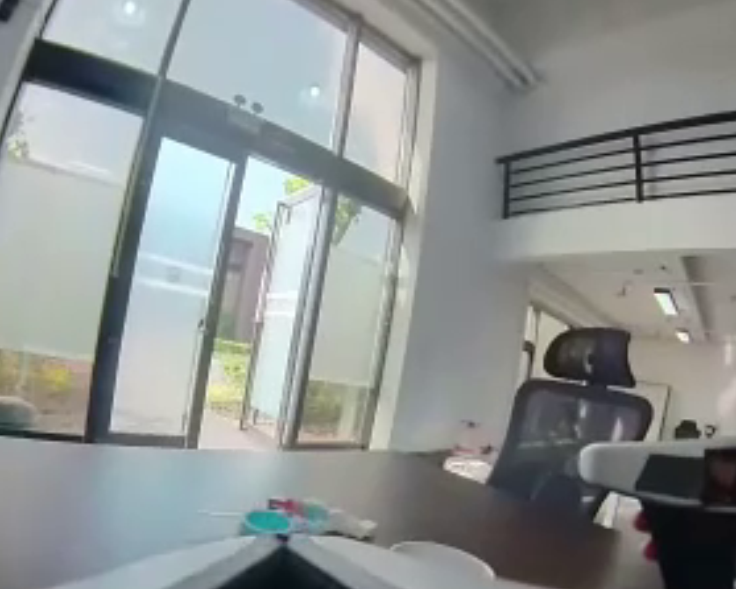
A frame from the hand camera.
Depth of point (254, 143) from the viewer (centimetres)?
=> 291 centimetres.
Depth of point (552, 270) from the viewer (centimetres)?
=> 528 centimetres.
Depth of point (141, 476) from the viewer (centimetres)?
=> 46 centimetres.
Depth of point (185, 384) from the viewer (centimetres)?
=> 258 centimetres.
